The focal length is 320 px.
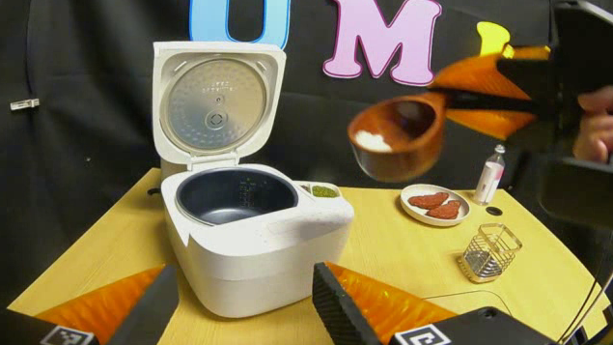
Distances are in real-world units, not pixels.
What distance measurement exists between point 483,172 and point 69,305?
38.62 inches

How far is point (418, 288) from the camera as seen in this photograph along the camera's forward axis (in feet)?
1.692

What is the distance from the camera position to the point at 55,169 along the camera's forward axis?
0.754m

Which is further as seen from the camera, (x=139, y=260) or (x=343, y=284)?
(x=139, y=260)

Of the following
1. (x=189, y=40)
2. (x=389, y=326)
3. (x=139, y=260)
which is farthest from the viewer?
(x=189, y=40)

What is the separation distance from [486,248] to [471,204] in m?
0.347

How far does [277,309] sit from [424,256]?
337mm

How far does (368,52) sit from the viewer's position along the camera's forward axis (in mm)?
793

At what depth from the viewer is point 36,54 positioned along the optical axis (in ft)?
1.880

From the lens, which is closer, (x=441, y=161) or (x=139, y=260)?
(x=139, y=260)

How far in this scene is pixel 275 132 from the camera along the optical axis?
0.853 m

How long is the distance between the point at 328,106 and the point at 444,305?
0.638 meters

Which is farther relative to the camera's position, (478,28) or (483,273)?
(478,28)

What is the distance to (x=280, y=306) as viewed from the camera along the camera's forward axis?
43.6 centimetres

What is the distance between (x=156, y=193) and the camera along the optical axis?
2.425 ft

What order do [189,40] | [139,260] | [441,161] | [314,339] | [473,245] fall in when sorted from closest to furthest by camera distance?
1. [314,339]
2. [139,260]
3. [473,245]
4. [189,40]
5. [441,161]

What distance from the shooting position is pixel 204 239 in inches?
13.50

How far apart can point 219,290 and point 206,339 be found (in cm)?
10.8

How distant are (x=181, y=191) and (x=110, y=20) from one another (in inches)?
23.77

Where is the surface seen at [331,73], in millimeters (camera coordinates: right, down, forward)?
(76, -300, 804)

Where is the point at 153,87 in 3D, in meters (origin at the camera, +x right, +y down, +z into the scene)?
(-0.239, -0.149, 0.423)

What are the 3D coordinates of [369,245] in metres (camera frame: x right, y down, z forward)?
(0.140, 0.181, 0.646)

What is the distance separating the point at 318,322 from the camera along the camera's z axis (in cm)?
43.5
